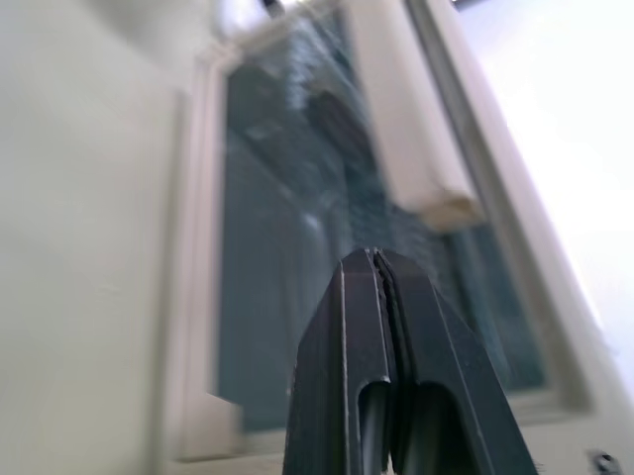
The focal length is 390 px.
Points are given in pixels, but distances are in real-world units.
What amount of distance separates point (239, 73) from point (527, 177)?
21.0cm

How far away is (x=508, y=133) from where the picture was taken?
0.142 meters

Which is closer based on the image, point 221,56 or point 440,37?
point 440,37

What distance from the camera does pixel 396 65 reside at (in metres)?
0.152

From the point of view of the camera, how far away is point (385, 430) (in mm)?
62

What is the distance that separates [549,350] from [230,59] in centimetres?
26.3

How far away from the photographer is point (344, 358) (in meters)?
0.061

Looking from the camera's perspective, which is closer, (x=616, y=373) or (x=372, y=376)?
(x=372, y=376)

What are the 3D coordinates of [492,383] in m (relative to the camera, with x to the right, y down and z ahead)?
(0.028, 0.023, 0.060)

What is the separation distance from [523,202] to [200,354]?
14.9 centimetres

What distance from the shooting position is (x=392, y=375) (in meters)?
0.060

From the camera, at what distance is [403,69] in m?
0.150

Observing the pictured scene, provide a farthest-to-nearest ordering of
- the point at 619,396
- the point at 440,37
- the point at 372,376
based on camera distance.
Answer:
1. the point at 440,37
2. the point at 619,396
3. the point at 372,376

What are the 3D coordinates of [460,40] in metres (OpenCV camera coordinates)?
(0.062, -0.083, 0.162)

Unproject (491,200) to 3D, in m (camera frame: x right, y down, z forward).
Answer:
(0.066, -0.014, 0.142)

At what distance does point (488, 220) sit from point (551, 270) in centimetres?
2.7

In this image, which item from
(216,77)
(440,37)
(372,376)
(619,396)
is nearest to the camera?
(372,376)

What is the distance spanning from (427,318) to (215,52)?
275 millimetres

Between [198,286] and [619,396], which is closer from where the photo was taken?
[619,396]

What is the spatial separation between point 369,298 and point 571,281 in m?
0.090

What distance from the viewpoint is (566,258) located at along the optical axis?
5.03 inches

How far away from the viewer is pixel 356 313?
6.8 cm

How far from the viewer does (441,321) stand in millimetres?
68
